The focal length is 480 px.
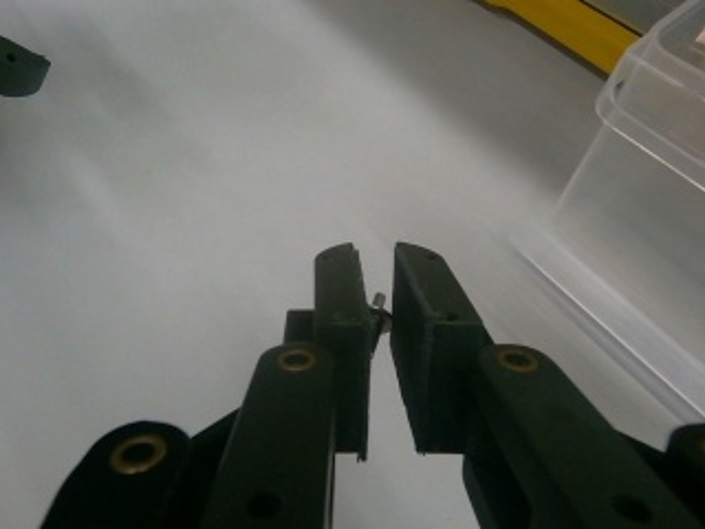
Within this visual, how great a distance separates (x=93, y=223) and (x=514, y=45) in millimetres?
227

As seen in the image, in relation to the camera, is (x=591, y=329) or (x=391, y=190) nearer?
(x=591, y=329)

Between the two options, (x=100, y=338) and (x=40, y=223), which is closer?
(x=100, y=338)

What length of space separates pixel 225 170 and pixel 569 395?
0.189 meters

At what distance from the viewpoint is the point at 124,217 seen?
0.209m

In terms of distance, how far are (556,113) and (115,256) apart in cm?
21.2

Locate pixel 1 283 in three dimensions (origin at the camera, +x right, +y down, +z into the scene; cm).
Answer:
(-14.9, 0.8, 19.5)

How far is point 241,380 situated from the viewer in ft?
0.577

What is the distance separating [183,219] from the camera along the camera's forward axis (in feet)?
0.684

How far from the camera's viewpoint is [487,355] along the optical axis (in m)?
0.074

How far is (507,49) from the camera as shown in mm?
252

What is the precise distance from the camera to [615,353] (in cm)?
17.8

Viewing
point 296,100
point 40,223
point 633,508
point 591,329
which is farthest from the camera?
point 296,100

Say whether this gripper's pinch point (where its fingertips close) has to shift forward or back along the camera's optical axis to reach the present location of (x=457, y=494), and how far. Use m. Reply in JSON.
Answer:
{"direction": "forward", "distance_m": 0.045}

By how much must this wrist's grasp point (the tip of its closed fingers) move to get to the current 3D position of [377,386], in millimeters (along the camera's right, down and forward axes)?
(6, 38, 61)

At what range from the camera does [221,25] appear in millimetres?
267

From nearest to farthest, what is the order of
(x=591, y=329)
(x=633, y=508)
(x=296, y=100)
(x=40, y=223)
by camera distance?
1. (x=633, y=508)
2. (x=591, y=329)
3. (x=40, y=223)
4. (x=296, y=100)

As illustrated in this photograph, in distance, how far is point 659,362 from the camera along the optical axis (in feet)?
0.578

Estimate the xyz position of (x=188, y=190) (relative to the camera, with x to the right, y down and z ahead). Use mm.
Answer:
(-75, -34, 216)

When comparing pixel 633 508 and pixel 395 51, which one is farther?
pixel 395 51

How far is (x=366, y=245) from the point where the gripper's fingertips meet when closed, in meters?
0.090

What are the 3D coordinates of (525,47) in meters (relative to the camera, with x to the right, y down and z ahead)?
(0.090, -0.113, 0.252)

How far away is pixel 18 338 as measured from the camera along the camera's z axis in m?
0.184

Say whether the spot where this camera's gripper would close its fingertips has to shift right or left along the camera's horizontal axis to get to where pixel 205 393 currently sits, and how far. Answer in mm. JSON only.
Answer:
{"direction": "left", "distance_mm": 57}

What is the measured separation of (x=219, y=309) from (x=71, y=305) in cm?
6.2

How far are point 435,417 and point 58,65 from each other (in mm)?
283

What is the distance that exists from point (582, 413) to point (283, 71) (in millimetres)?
232
